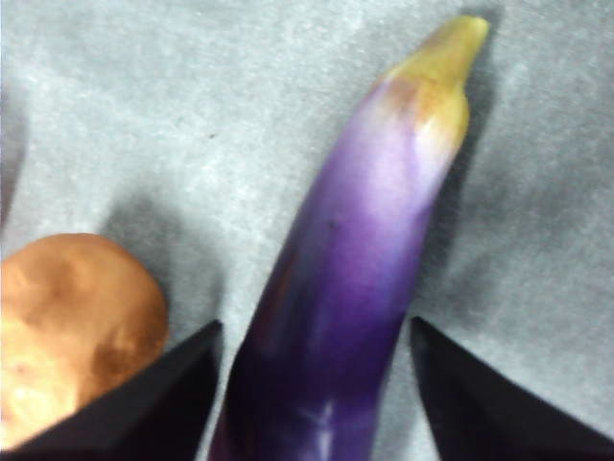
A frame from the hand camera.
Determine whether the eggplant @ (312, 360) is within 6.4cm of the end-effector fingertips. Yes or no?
yes
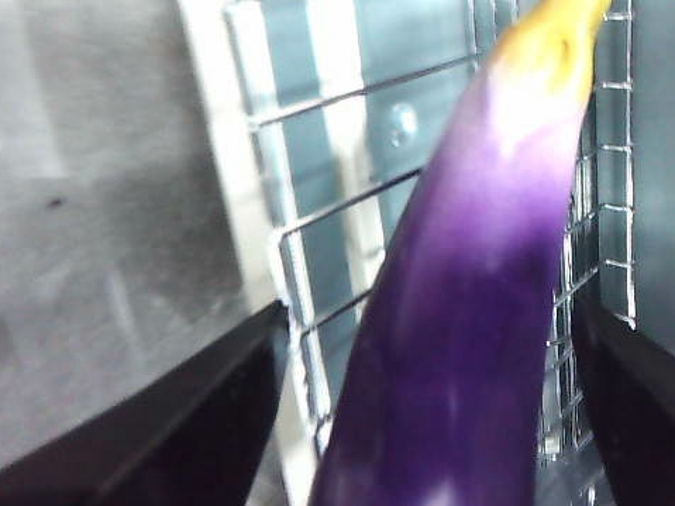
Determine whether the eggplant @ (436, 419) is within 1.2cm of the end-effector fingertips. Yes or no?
no
